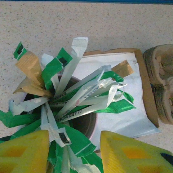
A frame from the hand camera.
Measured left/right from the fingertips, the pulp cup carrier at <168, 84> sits 24.6 centimetres to the right.
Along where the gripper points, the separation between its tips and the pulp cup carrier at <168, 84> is 26.4 centimetres.
